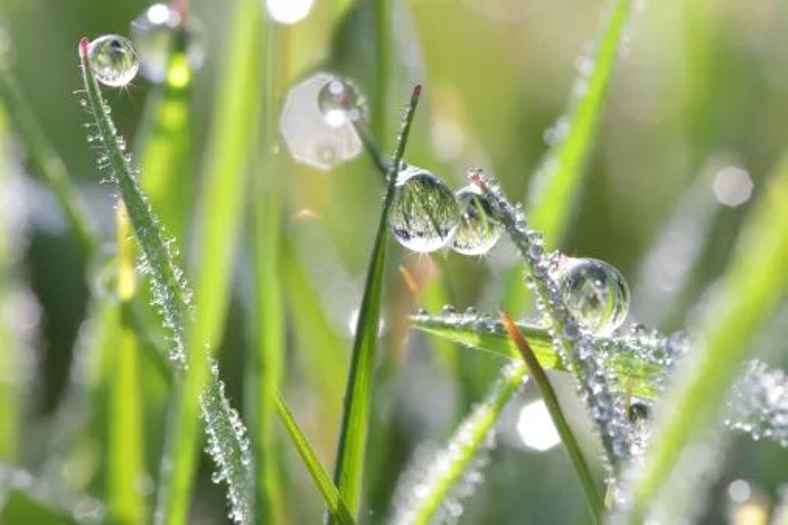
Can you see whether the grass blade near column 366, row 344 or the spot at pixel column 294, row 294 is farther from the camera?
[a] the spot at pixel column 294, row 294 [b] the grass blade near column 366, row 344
[a] the spot at pixel column 294, row 294
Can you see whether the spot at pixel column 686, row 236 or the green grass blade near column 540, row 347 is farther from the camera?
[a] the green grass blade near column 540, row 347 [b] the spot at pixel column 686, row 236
[b] the spot at pixel column 686, row 236
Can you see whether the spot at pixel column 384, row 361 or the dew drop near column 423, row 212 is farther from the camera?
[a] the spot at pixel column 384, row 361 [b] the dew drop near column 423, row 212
[a] the spot at pixel column 384, row 361
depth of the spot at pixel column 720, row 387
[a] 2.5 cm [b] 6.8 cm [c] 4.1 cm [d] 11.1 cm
[b] 6.8 cm
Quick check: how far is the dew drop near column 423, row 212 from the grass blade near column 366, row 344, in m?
0.007 m
